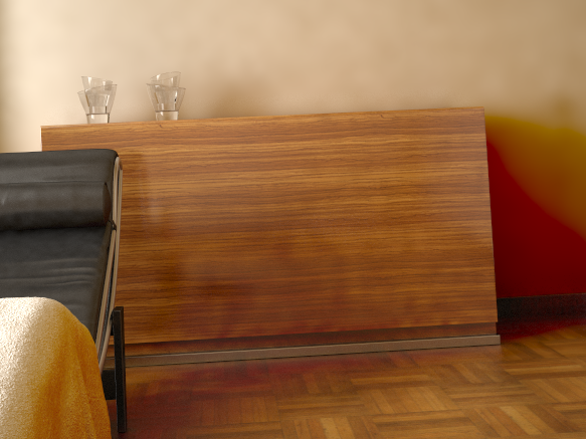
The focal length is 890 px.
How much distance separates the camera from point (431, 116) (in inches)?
133

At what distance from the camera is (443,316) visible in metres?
3.43

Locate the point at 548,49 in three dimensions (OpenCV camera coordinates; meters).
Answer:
(1.12, -0.74, 3.84)

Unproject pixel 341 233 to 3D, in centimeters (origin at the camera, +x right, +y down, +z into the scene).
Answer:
(18, 5, 338)

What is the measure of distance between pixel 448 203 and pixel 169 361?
1.19 metres

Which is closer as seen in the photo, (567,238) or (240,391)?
(240,391)

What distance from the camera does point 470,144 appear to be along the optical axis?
3390mm

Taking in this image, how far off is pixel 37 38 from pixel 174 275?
1197 millimetres

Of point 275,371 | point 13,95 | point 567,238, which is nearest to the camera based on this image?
point 275,371

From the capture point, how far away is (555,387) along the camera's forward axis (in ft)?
9.39

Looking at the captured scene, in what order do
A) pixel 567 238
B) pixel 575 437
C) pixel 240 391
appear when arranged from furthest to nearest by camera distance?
pixel 567 238
pixel 240 391
pixel 575 437

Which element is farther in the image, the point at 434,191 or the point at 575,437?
the point at 434,191

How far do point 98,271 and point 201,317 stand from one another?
3.07ft

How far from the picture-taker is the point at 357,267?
3389 millimetres

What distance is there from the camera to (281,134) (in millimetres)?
3328

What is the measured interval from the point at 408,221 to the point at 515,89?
2.93 ft

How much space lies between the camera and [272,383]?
10.0 feet

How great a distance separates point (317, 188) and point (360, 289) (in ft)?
1.34

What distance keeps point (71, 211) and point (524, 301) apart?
2.14m

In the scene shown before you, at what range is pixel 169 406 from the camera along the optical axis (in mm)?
2831

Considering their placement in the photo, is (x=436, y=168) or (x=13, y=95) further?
(x=13, y=95)

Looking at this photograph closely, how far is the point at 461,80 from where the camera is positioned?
381 cm

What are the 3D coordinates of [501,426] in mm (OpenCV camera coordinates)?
(558, 547, 2510)
